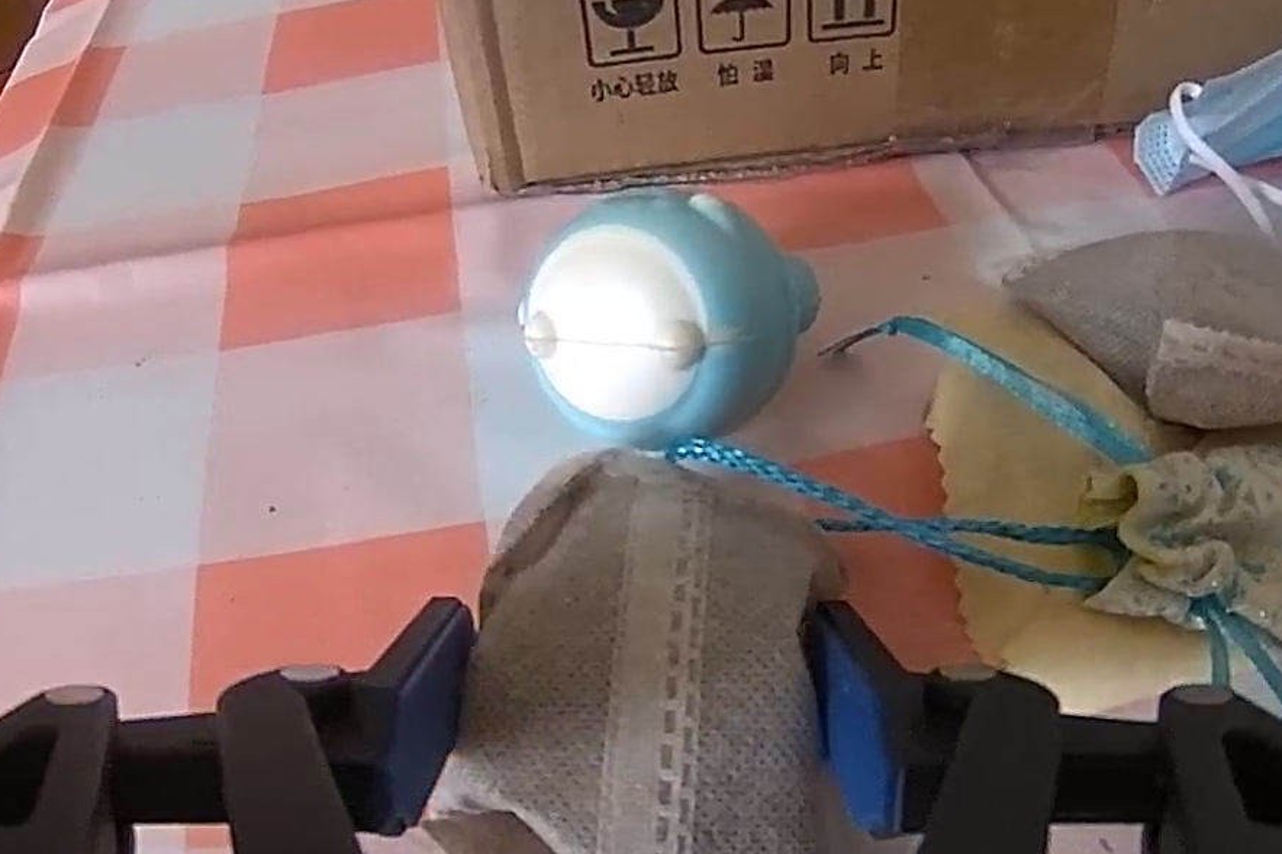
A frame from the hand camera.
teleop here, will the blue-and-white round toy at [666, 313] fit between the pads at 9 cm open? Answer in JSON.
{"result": true}
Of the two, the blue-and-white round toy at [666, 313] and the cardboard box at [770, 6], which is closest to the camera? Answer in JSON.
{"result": "blue-and-white round toy"}
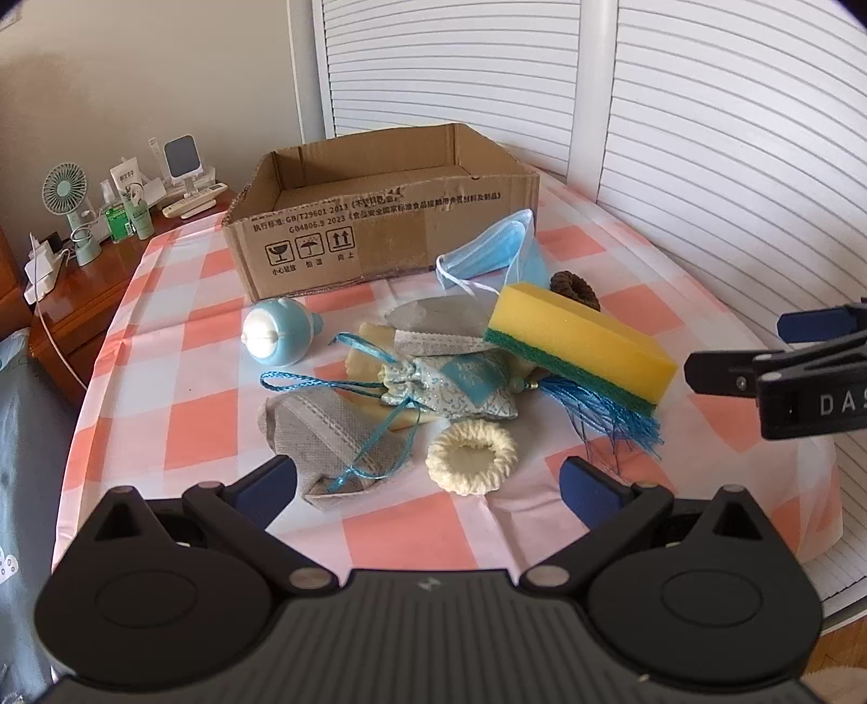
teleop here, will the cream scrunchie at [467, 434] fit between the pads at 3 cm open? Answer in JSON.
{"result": false}
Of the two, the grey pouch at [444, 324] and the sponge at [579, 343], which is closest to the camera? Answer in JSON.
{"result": "sponge"}
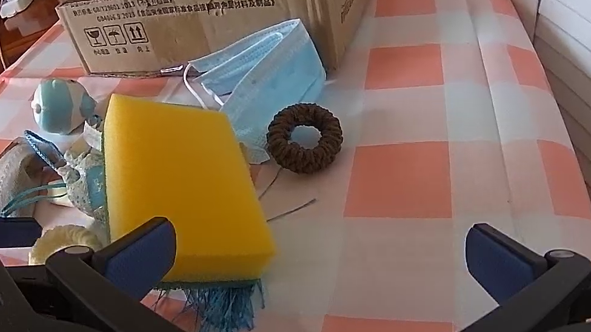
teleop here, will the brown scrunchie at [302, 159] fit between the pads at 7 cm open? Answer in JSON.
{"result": true}
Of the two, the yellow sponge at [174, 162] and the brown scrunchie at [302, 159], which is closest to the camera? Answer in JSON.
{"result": "yellow sponge"}
